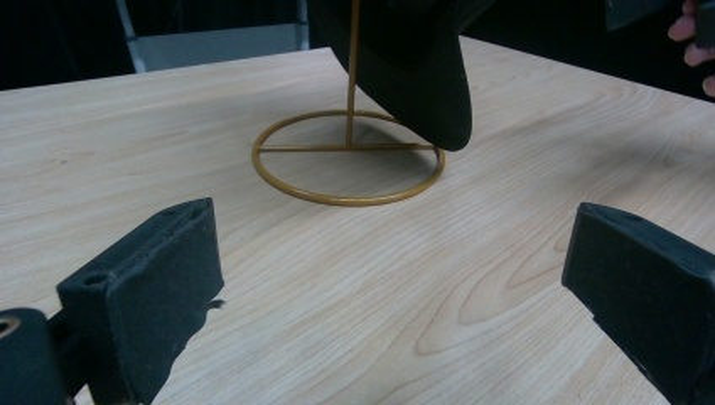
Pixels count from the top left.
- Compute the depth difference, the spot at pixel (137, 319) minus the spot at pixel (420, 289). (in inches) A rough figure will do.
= -5
